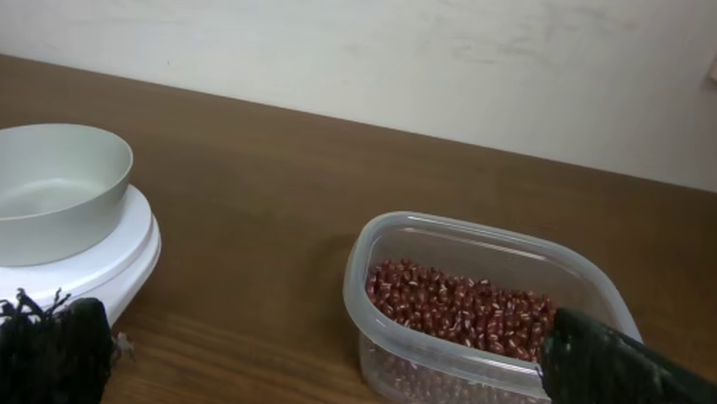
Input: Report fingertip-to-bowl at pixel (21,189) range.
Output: 33.3 cm
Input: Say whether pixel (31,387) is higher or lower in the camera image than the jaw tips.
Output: lower
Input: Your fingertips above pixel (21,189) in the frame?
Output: no
